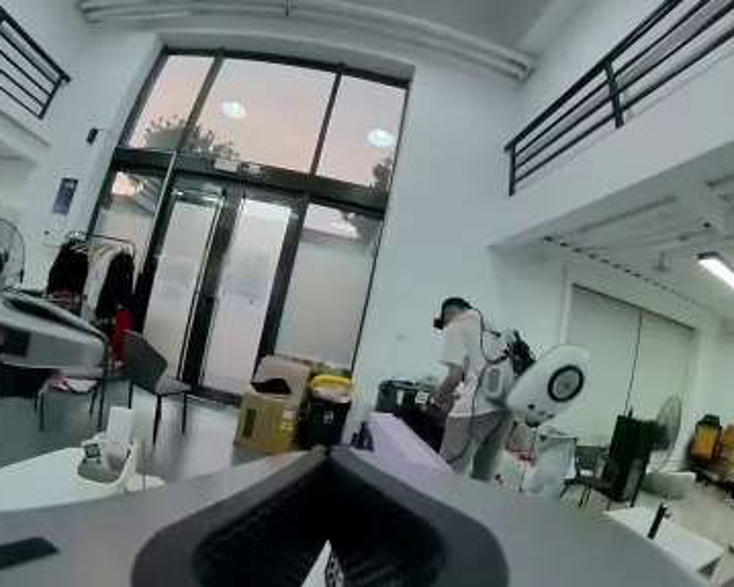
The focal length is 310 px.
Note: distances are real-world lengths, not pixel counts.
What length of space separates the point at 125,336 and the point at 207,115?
316.1 cm

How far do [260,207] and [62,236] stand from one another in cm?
255.7

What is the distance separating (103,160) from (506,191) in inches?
200.20

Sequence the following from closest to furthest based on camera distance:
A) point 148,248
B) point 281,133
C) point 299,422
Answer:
1. point 299,422
2. point 148,248
3. point 281,133

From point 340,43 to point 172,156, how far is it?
2.625m

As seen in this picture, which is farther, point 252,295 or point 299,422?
point 252,295

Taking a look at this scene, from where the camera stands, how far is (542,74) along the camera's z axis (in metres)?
3.161

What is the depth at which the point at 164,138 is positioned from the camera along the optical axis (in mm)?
3337

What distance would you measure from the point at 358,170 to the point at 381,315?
5.893 ft

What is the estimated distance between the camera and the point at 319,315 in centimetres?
340.5

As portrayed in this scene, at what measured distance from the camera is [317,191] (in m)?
3.457

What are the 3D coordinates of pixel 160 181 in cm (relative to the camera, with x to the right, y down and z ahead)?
(-255.8, -144.5, 325.7)

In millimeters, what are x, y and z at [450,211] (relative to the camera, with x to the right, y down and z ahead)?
(950, -917, 3411)

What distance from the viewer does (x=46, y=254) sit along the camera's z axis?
262.3 cm

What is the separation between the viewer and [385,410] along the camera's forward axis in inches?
94.64

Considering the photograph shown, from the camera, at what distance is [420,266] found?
10.824ft

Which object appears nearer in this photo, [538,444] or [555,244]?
[538,444]

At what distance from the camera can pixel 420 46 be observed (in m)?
3.498

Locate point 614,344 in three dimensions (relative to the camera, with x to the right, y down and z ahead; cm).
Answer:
(354.4, 69.8, 383.1)

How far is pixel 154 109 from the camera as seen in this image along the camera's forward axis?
335.7 centimetres

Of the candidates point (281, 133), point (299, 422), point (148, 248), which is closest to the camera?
point (299, 422)

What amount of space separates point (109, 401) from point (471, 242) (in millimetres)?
4090
